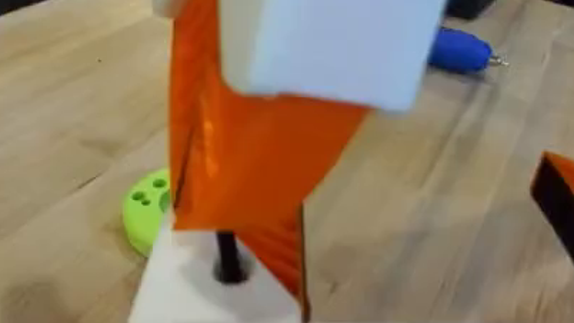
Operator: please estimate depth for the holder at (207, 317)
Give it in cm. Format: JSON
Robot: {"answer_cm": 11.7}
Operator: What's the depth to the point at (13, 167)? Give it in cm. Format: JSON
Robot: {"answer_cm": 42.5}
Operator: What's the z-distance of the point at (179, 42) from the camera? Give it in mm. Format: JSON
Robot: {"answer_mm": 166}
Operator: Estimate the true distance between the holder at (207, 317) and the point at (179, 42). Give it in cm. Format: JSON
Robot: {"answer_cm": 8.9}
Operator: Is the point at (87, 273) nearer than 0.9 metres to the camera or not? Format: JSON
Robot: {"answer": true}
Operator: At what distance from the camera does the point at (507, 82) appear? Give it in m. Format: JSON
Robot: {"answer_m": 0.610}
